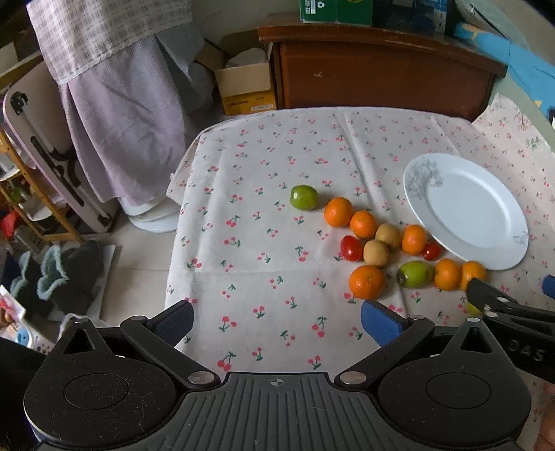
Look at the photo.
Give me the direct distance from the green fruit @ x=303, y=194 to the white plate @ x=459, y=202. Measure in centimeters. 21.1 centimeters
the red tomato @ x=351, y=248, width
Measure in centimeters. 2.2 centimeters
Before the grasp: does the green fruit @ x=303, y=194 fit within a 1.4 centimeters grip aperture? No
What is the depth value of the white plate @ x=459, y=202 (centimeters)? 27.7 centimeters
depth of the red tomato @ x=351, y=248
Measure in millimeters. 241 millimeters
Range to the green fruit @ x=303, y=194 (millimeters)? 275 millimeters
